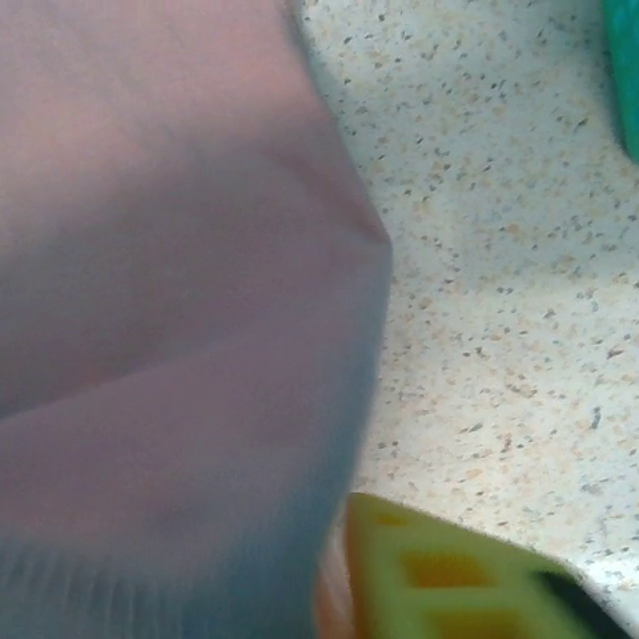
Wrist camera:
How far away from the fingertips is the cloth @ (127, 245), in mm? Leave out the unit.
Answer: 137
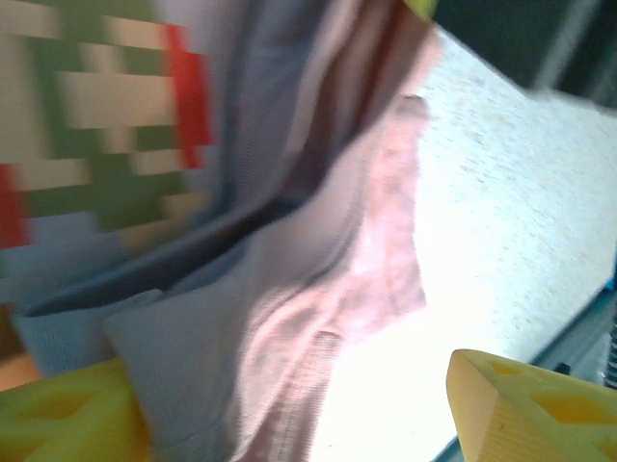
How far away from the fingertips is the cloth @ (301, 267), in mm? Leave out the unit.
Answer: 73
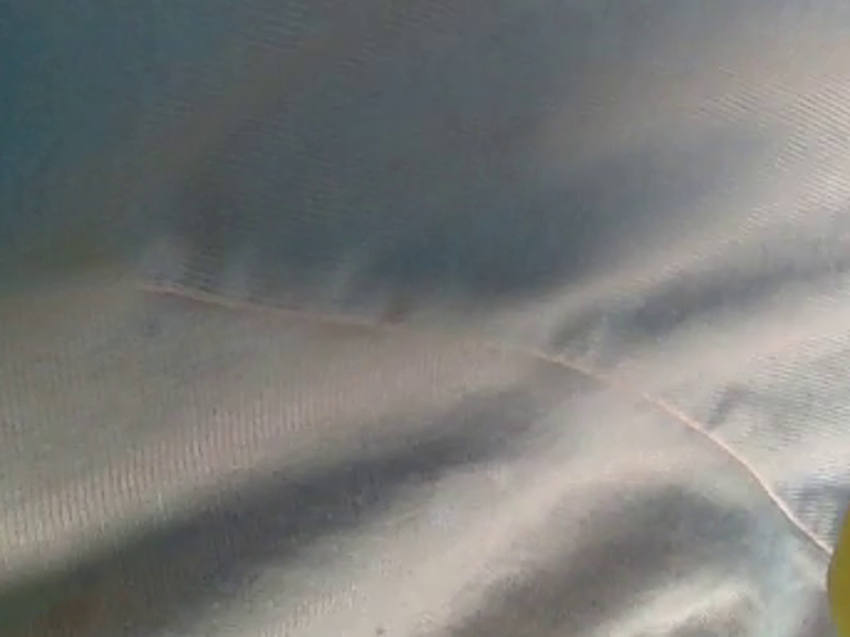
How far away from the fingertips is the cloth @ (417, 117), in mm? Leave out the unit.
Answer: 43
